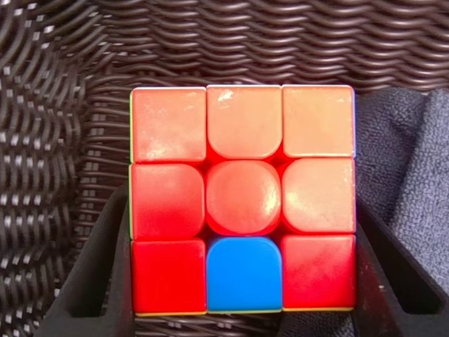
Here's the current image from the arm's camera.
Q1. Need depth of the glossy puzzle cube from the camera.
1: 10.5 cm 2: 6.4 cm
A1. 1

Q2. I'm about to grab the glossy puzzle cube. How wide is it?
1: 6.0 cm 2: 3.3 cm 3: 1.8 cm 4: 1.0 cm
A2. 1

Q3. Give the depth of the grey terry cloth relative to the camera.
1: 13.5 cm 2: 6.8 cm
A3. 1

